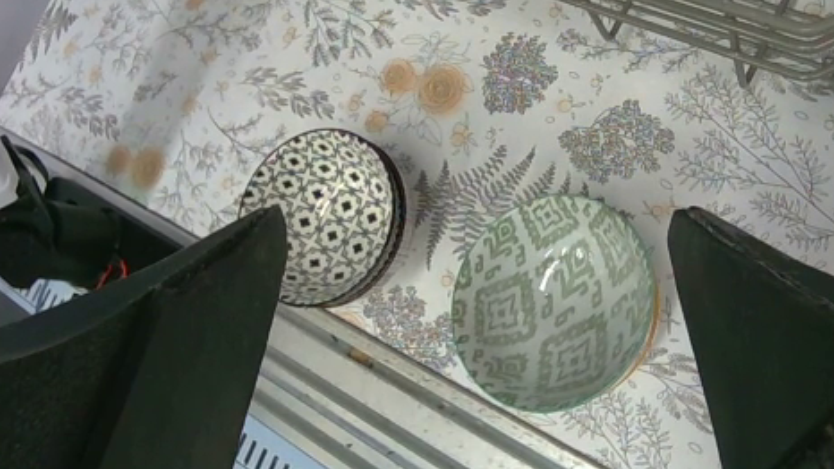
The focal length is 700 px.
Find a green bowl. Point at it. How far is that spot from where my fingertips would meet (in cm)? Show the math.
Where the fingertips would meet: at (477, 217), depth ~ 14.9 cm
Green bowl: at (555, 287), depth ~ 42.2 cm
Forward = object depth - fingertip depth = 42.2 - 14.9 = 27.3 cm
Right of the fingertips ~ 4.6 cm
Down from the fingertips ~ 7.6 cm
Distance = sqrt(forward**2 + right**2 + down**2) = sqrt(27.3**2 + 4.6**2 + 7.6**2) = 28.7 cm
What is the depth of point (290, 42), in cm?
59.3
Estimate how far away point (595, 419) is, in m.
0.41
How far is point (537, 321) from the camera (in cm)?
41.7
